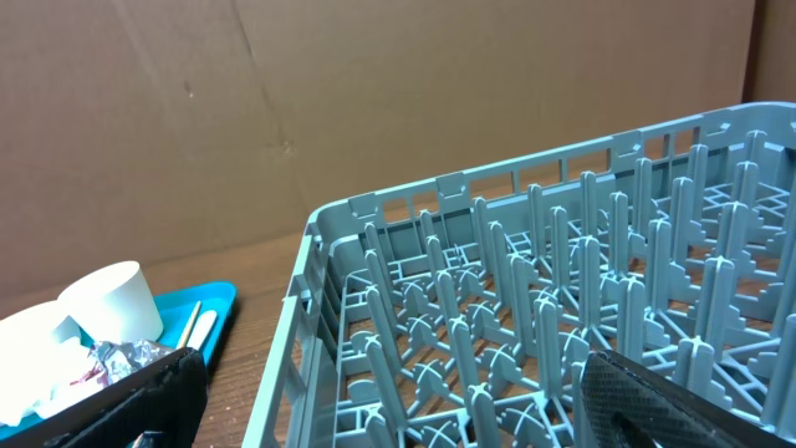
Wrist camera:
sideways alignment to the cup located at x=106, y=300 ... left by 28.1 centimeters
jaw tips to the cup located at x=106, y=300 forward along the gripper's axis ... 24.8 centimeters
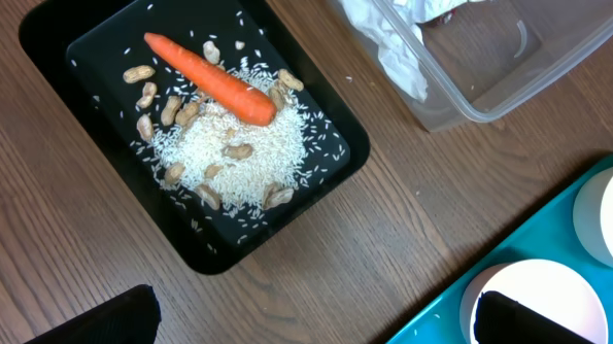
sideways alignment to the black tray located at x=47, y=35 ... left by 24.1 centimeters
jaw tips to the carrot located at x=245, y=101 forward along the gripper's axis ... 21.9 centimeters
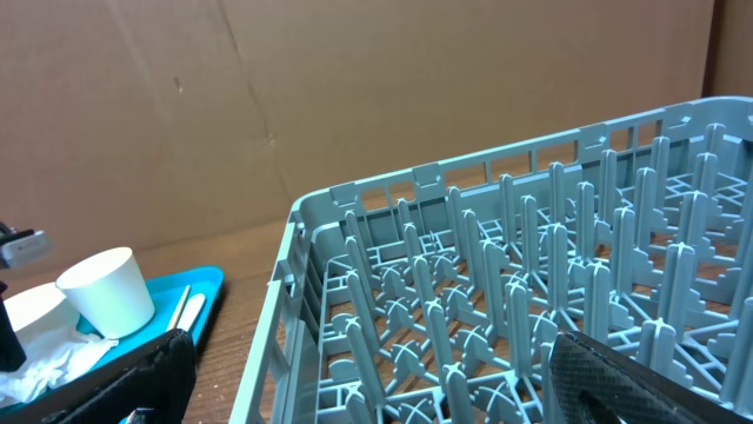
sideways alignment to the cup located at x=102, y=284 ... left by 28.3 centimeters
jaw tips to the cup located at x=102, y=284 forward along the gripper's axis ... 25.3 centimeters
